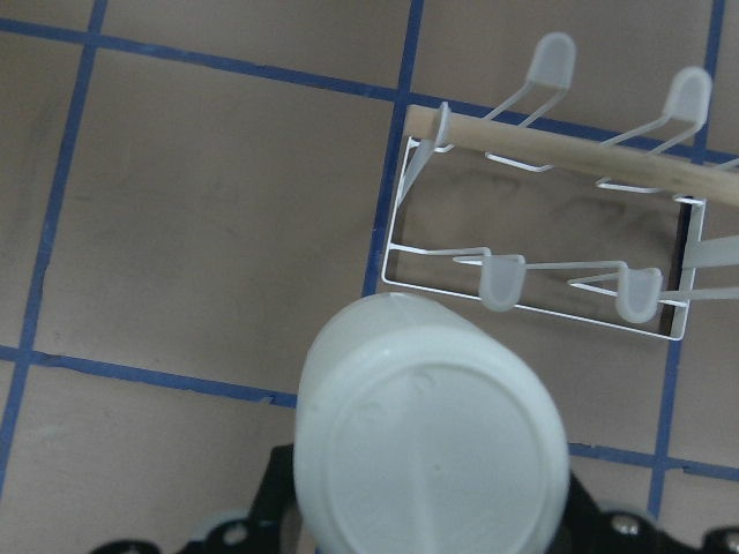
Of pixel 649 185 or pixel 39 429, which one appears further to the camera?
pixel 39 429

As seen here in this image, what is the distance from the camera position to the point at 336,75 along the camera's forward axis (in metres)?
0.405

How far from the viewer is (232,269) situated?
397mm

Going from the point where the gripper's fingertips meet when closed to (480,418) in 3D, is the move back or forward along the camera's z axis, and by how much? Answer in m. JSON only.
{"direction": "back", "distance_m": 0.027}

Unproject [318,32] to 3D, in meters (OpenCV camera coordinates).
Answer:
(-0.041, -0.185, 0.406)

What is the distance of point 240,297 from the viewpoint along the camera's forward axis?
0.396 metres

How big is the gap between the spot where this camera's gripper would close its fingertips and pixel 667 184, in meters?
0.170

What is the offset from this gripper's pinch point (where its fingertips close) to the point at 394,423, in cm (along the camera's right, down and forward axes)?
(-0.6, -2.1, -2.7)

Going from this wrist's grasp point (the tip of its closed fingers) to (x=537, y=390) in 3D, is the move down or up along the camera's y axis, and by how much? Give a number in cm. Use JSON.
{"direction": "up", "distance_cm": 2.9}

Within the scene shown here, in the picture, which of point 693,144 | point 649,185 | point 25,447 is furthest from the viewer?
point 693,144

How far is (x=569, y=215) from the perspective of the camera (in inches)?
16.03

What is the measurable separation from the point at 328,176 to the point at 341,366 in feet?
0.932

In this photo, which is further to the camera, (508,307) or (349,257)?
(349,257)

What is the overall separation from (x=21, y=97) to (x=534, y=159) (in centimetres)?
37.7

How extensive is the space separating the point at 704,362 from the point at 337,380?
37.9 cm

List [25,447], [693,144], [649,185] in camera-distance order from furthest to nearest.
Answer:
[693,144] → [25,447] → [649,185]

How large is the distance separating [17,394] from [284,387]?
19.2cm

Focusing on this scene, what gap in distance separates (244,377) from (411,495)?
0.918 feet

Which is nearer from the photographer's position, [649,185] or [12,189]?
[649,185]

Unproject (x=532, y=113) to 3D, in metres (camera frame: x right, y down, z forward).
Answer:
(0.122, -0.124, 0.408)

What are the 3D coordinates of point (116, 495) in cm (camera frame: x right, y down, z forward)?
(-18.5, 15.8, 38.7)

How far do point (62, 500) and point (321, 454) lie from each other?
349 mm

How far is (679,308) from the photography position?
1.331ft

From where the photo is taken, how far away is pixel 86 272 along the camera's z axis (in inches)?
15.45

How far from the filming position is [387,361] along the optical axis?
135mm

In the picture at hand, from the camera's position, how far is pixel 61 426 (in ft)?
1.270

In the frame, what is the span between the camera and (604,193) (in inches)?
16.10
